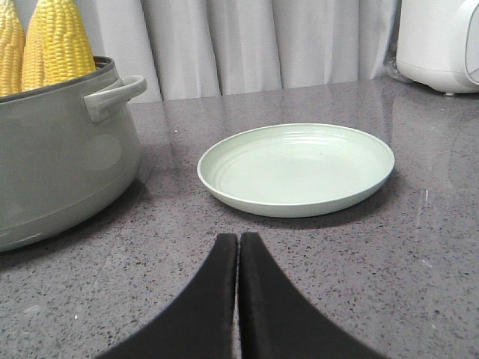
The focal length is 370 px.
If the gripper moved a little to the right in this view, would it get closer to the corn located at (x=12, y=34)?

no

Which sideways error, left or right from the camera's view, does the gripper have when the corn located at (x=12, y=34) is the reference?

right

